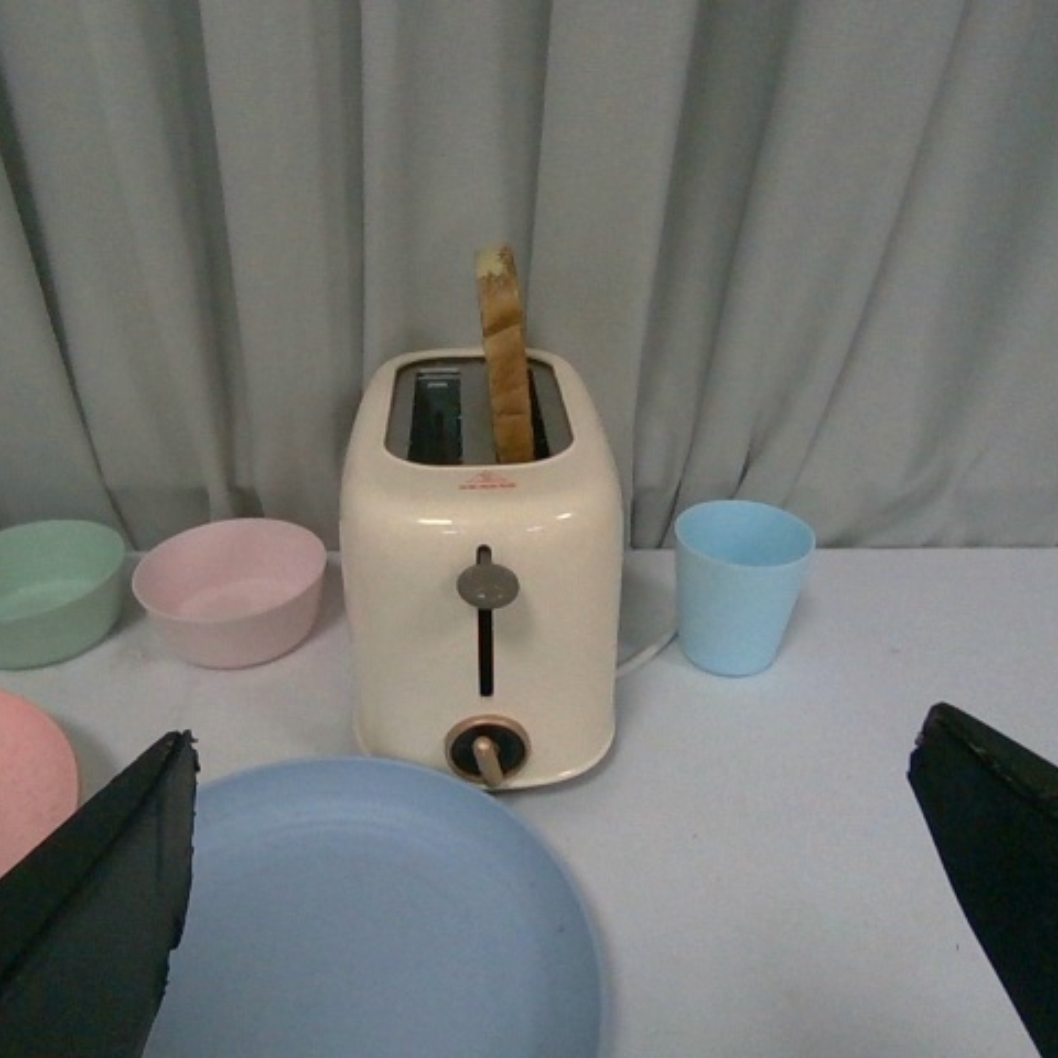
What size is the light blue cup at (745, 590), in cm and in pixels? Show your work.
Physical size ~ 10.2 cm
Edge pixels: (745, 501), (745, 675)
Size in pixels = 675 - 501 = 174 px
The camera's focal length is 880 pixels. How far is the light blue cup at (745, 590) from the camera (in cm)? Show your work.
Distance = focal length * physical size / size in pixels = 880 * 10.2 / 174 = 51.6 cm
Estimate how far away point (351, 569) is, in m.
0.391
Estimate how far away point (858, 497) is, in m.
0.589
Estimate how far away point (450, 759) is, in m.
0.409
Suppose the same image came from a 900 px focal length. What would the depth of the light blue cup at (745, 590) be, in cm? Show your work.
Distance = focal length * physical size / size in pixels = 900 * 10.2 / 174 = 52.8 cm
